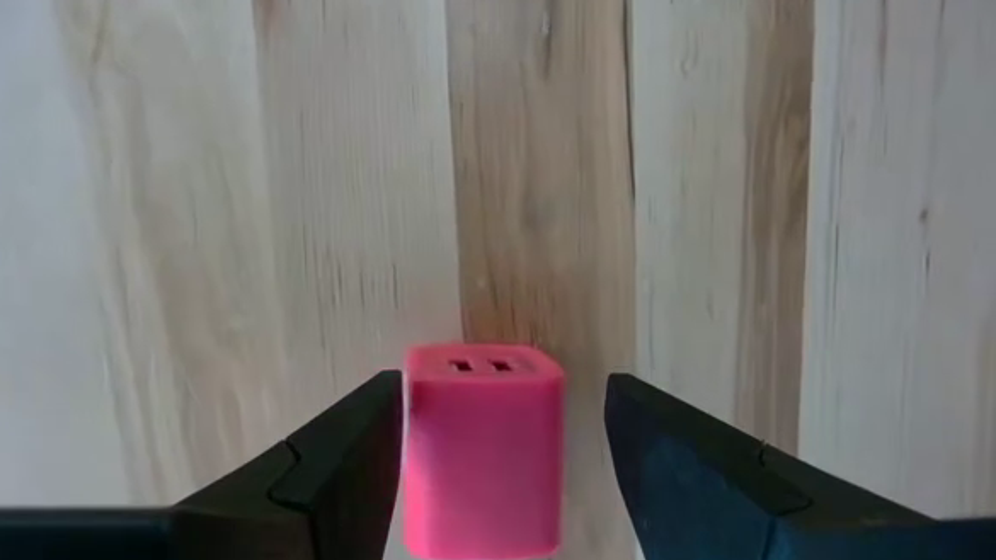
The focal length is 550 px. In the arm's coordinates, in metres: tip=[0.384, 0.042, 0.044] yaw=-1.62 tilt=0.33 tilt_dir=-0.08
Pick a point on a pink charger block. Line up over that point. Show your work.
Pink charger block: at (482, 451)
Going straight down, the gripper lands at: (505, 406)
Error right in the picture ≈ -0.005 m
Error up in the picture ≈ -0.008 m
Picture right, in the arm's axes = (cos(yaw), sin(yaw)) = (cos(-1.62), sin(-1.62)) = (-0.049, -0.999)
Picture up, in the arm's axes = (-sin(yaw), cos(yaw)) = (0.999, -0.049)
Move = error right · picture right + error up · picture up = -0.005 · (-0.049, -0.999) + (-0.008) · (0.999, -0.049) = (-0.008, 0.005) m
New position = tip + move = (0.384, 0.042) + (-0.008, 0.005) = (0.376, 0.047) m
Distance to move = √((-0.008)² + 0.005²) = 0.009 m
Lined up before the move (within 0.02 m)? 0.009 < 0.02, so yes
